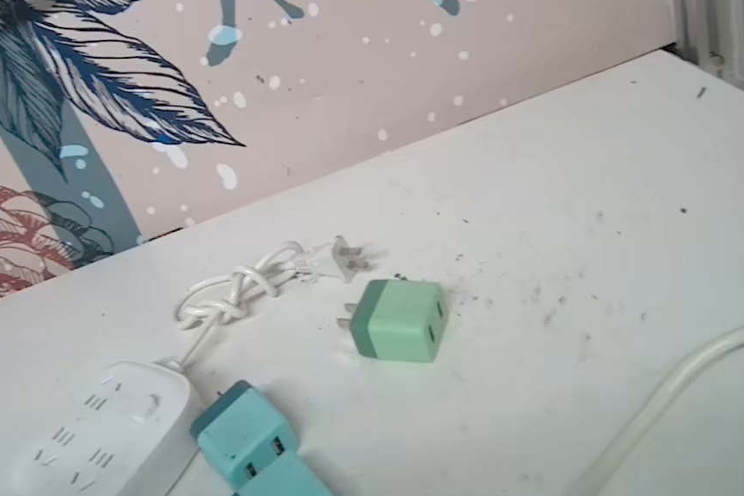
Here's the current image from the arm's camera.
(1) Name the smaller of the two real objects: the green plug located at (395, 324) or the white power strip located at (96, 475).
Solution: The green plug
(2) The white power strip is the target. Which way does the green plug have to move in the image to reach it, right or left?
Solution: Left
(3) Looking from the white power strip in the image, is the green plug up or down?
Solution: Up
